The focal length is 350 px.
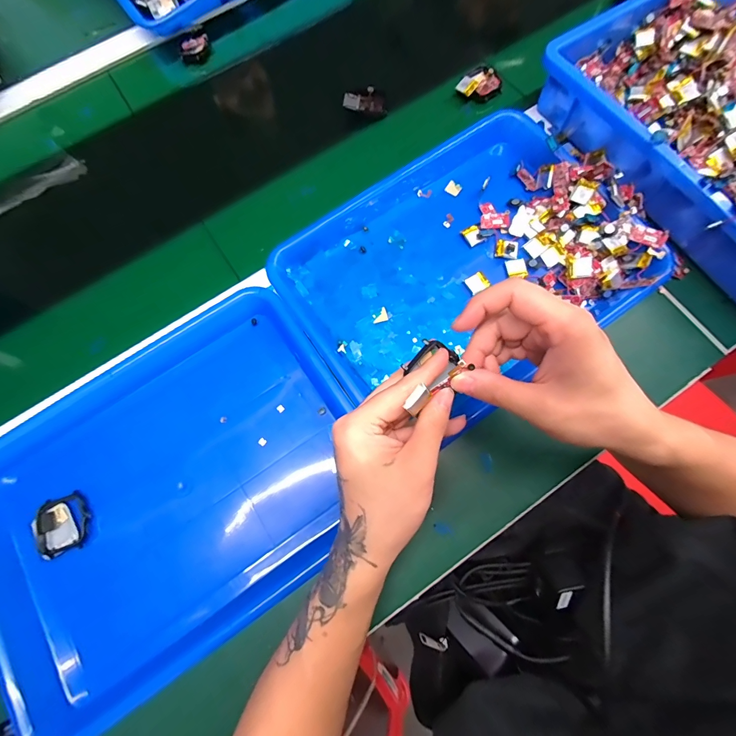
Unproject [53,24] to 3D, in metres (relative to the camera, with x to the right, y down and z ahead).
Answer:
(-0.439, -0.479, 0.485)

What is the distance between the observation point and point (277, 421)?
0.33 m

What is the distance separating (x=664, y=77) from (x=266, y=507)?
2.039 ft

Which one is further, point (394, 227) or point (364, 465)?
point (394, 227)

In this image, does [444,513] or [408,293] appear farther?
[408,293]

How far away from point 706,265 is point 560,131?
21.3 centimetres

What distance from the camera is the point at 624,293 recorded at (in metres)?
0.34

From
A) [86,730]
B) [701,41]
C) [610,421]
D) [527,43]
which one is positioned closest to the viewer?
[610,421]

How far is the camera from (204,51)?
18.29 inches

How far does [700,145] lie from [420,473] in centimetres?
42.4

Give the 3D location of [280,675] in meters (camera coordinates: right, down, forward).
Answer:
(-0.056, 0.195, 0.221)

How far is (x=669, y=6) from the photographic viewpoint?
382 mm

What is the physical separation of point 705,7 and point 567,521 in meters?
0.58

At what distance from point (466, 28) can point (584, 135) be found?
3.662 feet

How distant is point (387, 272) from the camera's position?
1.184 feet

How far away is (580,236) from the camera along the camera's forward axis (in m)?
0.35

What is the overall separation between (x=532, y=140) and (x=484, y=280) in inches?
6.68

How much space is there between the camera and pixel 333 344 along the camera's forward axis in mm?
330

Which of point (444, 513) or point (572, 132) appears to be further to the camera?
point (572, 132)

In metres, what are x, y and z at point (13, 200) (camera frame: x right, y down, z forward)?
(-0.556, -0.262, 0.545)

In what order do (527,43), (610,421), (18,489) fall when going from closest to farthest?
1. (610,421)
2. (18,489)
3. (527,43)

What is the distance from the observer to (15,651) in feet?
0.88

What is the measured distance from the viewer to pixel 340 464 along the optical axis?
0.21 metres
